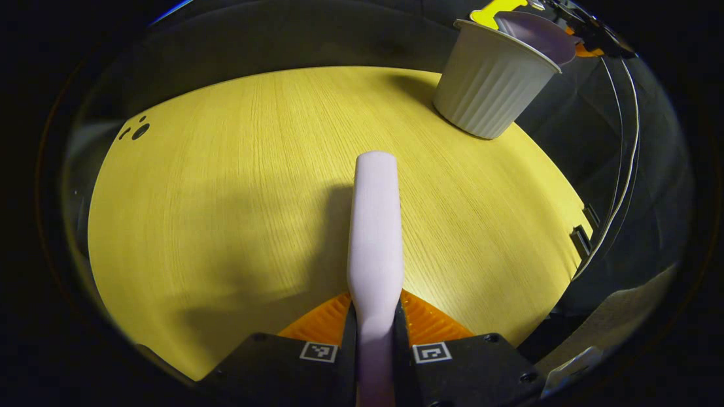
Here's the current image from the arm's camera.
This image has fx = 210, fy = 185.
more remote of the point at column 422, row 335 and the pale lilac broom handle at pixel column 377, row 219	the pale lilac broom handle at pixel column 377, row 219
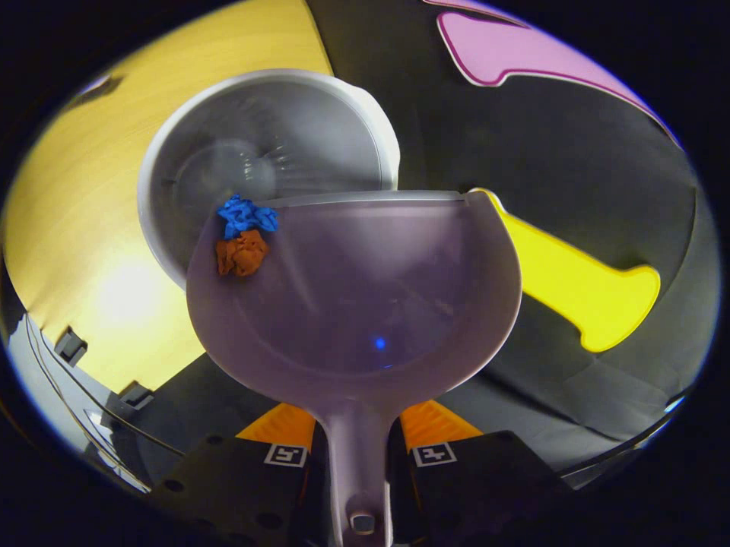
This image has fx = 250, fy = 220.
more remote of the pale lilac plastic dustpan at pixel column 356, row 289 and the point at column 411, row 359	the pale lilac plastic dustpan at pixel column 356, row 289
